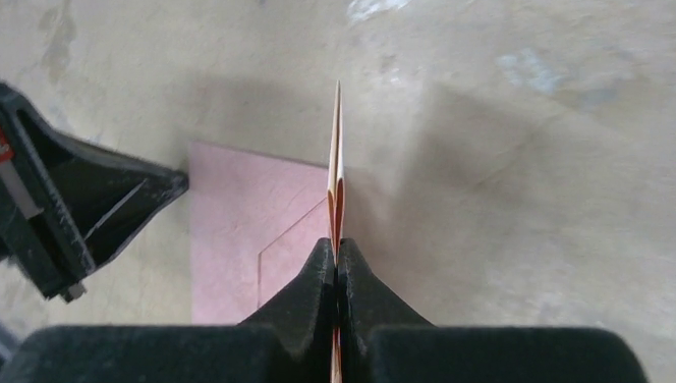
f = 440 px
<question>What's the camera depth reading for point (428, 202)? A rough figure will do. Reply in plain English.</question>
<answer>It's 21 cm away.</answer>
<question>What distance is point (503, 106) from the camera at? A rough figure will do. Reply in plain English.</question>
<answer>18 cm from the camera.</answer>
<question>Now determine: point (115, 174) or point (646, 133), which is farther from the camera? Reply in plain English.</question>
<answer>Point (115, 174) lies farther out.</answer>
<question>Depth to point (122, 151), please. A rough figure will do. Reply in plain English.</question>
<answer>Point (122, 151) sits about 32 cm away.</answer>
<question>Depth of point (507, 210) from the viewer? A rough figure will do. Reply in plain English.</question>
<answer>Point (507, 210) sits about 19 cm away.</answer>
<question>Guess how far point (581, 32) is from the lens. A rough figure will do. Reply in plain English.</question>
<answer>The depth is 16 cm.</answer>
